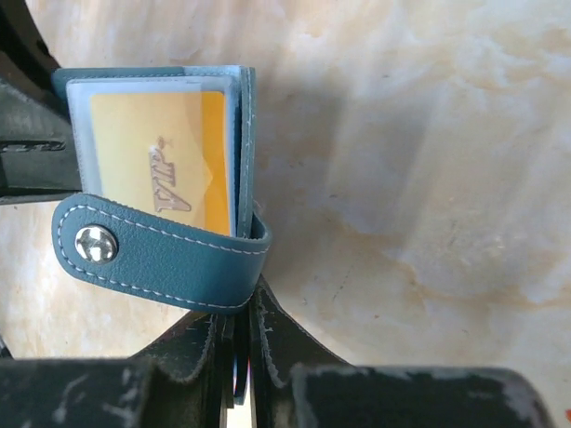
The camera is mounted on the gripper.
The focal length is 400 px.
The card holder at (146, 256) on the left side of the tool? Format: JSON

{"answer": true}

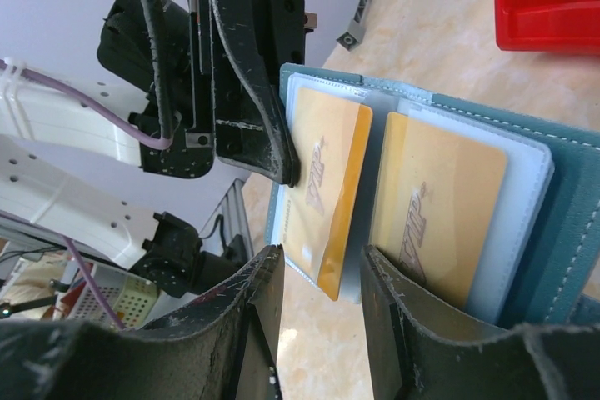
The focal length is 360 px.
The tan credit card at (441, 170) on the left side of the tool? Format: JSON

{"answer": false}

